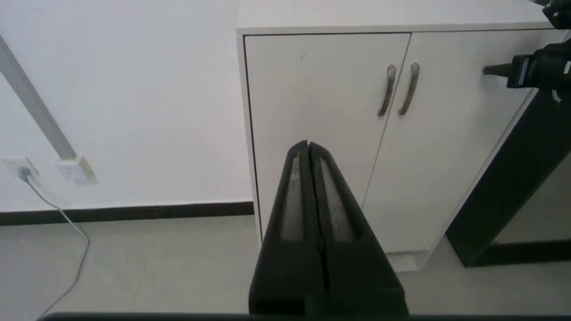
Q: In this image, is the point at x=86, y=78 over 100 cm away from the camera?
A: No.
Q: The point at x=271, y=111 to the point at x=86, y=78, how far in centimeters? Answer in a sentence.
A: The direct distance between the point at x=271, y=111 and the point at x=86, y=78 works out to 55.7 cm.
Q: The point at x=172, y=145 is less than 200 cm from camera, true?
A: Yes.
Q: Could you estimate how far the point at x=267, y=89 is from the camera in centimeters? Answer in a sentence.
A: Relative to the camera, the point at x=267, y=89 sits at a depth of 46.8 cm.
